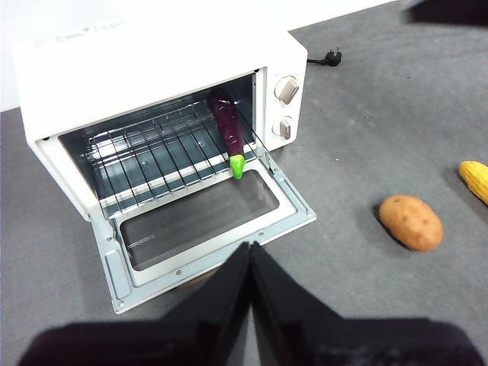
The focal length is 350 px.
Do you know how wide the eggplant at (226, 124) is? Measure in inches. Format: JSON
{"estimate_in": 1.2}
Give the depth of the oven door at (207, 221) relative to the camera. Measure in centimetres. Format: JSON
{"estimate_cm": 54.6}
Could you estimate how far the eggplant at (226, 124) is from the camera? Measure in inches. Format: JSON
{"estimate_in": 20.2}
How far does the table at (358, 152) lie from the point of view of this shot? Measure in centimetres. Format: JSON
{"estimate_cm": 62.7}
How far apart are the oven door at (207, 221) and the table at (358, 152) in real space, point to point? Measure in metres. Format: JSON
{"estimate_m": 0.300}
